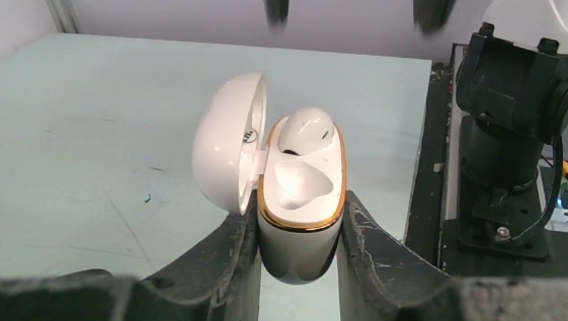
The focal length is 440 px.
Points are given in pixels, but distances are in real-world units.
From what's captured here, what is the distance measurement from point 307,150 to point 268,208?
0.082 feet

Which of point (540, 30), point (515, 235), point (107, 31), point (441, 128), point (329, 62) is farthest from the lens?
point (107, 31)

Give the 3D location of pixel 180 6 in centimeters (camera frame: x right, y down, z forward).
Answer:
(-18.0, -27.0, 76.6)

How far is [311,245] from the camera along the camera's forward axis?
0.107 meters

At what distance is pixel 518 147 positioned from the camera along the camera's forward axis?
1.164 ft

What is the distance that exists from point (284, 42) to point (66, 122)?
1.182 feet

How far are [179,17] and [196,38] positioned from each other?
0.152ft

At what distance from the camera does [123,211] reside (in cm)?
43.5

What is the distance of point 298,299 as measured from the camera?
338 millimetres

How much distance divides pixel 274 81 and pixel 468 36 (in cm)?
30.5

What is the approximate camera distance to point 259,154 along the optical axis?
4.94 inches

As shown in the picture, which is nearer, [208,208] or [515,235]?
[515,235]

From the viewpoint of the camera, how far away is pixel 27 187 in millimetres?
478

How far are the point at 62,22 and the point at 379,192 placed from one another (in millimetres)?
738

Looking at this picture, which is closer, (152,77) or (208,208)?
(208,208)

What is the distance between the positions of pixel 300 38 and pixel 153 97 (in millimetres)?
267

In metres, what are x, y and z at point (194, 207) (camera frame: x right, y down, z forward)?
(-0.086, 0.045, 0.431)

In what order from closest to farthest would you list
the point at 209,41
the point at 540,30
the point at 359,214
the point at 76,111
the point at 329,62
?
the point at 359,214 → the point at 540,30 → the point at 76,111 → the point at 329,62 → the point at 209,41

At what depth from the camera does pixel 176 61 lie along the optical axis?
0.698 m

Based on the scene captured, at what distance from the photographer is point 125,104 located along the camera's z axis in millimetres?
602

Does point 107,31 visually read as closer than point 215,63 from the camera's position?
No

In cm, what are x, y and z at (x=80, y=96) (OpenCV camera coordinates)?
(-28.7, -9.1, 62.9)

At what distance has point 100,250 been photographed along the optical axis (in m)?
0.397
